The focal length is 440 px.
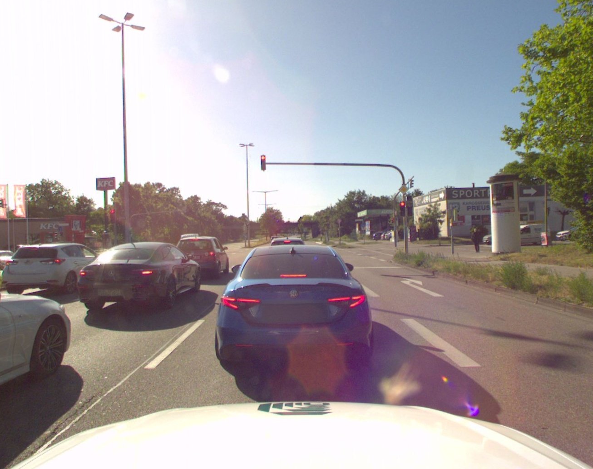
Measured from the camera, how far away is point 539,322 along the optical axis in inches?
302

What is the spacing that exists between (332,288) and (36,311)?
3.19m

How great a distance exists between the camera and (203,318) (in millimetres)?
8217

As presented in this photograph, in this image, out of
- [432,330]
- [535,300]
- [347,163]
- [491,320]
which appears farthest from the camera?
[347,163]

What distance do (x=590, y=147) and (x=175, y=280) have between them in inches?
636

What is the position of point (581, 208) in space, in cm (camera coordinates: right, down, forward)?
(1024, -93, 1612)

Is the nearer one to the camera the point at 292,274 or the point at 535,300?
the point at 292,274

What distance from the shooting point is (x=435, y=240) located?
52.9 metres

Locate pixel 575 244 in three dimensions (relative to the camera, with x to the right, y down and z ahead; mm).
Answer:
(11528, 420, 18549)

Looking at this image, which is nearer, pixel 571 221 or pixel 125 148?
pixel 571 221

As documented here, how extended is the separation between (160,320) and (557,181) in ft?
48.6

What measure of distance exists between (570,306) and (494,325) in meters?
2.38

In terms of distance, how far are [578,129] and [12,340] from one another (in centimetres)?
2240

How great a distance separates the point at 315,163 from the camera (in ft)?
81.5

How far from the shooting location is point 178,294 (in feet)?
34.2

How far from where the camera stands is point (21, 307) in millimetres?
4460

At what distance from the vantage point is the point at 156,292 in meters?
9.03

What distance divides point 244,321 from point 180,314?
450 cm

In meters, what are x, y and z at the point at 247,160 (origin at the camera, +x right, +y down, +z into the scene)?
(-7.04, -10.27, 61.70)

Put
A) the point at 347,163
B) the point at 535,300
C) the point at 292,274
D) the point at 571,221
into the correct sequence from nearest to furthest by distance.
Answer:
the point at 292,274 → the point at 535,300 → the point at 571,221 → the point at 347,163

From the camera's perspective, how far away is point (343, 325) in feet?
15.1

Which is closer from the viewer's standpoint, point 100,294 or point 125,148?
point 100,294

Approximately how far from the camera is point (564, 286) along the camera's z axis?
9877mm
